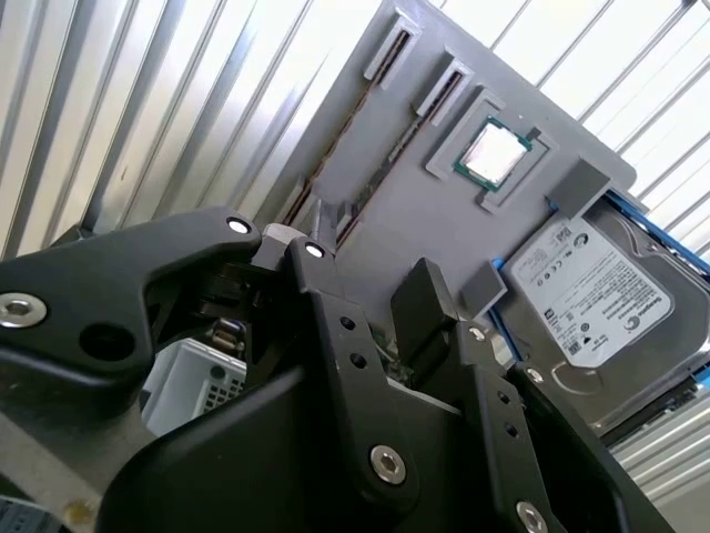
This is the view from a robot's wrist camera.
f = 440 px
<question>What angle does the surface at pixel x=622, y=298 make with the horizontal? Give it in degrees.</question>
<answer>83</answer>
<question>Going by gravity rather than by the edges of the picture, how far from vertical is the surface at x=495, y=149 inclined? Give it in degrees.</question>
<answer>87</answer>
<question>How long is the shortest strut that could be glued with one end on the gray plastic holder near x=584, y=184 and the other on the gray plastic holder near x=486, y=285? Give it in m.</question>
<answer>0.057</answer>
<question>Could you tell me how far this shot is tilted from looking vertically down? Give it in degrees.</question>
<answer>31</answer>
